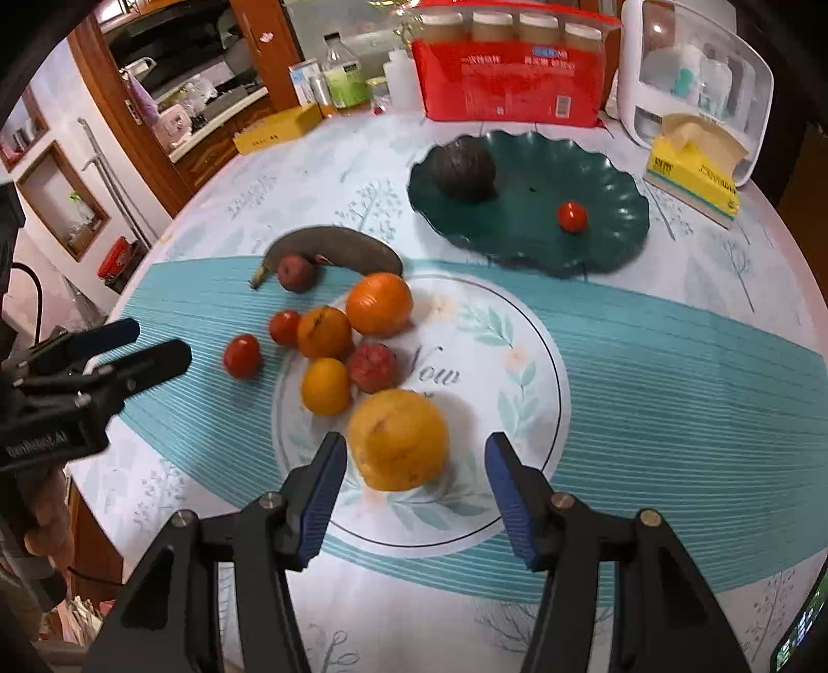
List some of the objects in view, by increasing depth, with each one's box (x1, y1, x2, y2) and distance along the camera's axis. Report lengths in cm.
orange fruit: [346, 389, 450, 491]; 13.7 cm
orange fruit: [301, 358, 351, 416]; 18.5 cm
orange fruit: [346, 272, 413, 337]; 19.3 cm
orange fruit: [297, 306, 353, 359]; 19.5 cm
red tomato: [223, 334, 262, 379]; 21.0 cm
red tomato: [269, 310, 301, 347]; 21.9 cm
red tomato: [557, 201, 588, 233]; 22.2 cm
brown banana: [249, 225, 403, 289]; 23.4 cm
black avocado: [431, 136, 496, 203]; 23.8 cm
dark green scalloped plate: [408, 131, 649, 275]; 28.4 cm
yellow cardboard box: [234, 103, 322, 155]; 44.9 cm

